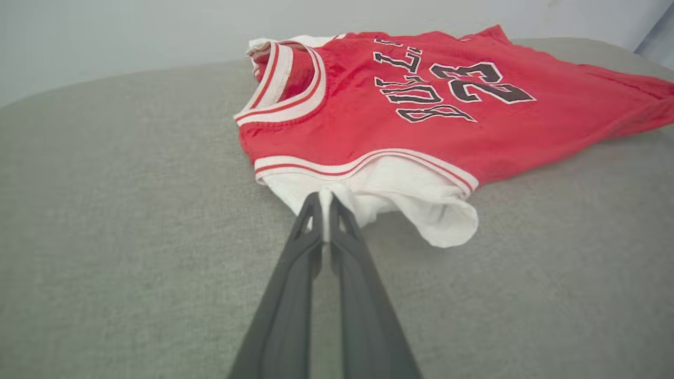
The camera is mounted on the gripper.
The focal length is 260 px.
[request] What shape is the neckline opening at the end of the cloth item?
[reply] Rounded, like a loop
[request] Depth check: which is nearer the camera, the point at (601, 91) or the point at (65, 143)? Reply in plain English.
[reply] The point at (65, 143) sits closer.
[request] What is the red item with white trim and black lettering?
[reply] It is a sleeveless basketball jersey.
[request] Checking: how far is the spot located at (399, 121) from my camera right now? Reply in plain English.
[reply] I'd estimate 24.5 cm.
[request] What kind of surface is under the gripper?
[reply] A plain grey-green surface
